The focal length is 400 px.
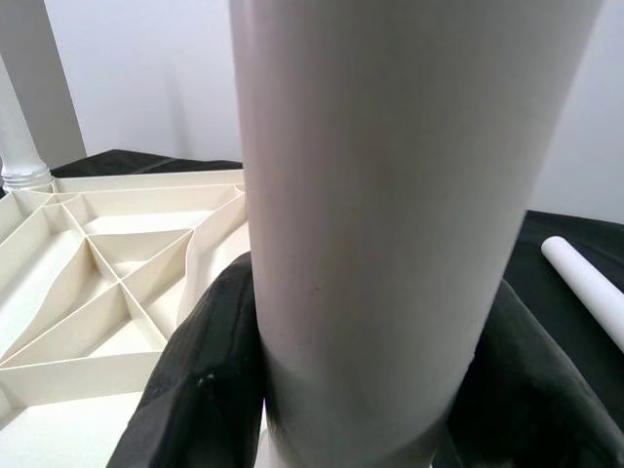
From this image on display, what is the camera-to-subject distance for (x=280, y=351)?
6.0 centimetres

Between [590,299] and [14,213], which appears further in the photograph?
[14,213]

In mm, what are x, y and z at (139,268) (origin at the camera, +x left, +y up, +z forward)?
(123, -28, 282)

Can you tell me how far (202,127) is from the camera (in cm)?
66.0

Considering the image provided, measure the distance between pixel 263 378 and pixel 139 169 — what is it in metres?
0.647

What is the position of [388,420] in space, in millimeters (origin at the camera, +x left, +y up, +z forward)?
(-11, -28, 58)

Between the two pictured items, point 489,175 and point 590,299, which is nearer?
point 489,175

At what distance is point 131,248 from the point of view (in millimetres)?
327

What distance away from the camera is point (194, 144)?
0.676 m

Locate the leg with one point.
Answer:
[390,194]

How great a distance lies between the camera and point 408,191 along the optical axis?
5.3 centimetres

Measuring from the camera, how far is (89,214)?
43.1cm

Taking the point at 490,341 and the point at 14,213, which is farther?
the point at 14,213

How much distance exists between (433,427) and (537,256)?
1.308 feet

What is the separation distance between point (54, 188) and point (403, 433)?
50.4 centimetres

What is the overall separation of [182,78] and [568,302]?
60.9 cm

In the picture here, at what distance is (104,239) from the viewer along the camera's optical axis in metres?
0.327

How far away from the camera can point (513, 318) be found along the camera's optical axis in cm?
6.2
